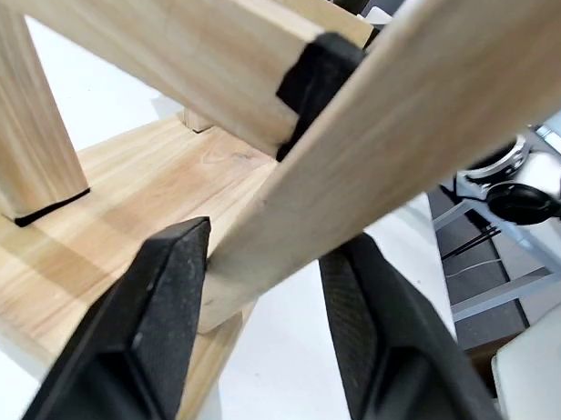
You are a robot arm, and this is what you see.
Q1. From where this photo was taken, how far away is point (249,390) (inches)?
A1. 6.2

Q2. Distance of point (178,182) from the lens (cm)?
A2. 21.1

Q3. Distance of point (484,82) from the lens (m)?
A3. 0.044

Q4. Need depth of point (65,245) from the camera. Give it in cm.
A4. 14.8

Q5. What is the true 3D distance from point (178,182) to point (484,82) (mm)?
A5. 200

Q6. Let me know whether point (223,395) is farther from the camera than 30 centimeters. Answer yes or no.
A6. No

